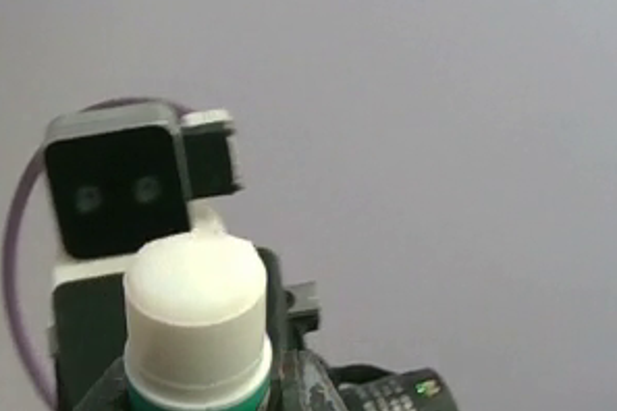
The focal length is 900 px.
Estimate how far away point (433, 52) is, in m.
0.681
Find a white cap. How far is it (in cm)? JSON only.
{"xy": [198, 275], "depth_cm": 11.0}
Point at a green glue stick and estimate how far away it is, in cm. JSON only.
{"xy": [198, 362], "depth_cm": 10.8}
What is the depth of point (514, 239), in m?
0.711
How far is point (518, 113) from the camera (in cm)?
68.8
